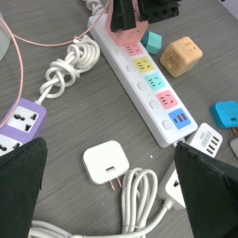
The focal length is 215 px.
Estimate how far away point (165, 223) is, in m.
0.33
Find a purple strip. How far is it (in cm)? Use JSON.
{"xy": [11, 131], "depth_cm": 29.8}
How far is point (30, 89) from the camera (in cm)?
36.4
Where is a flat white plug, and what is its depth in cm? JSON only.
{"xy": [105, 161], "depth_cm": 33.0}
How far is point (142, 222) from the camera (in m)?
0.30
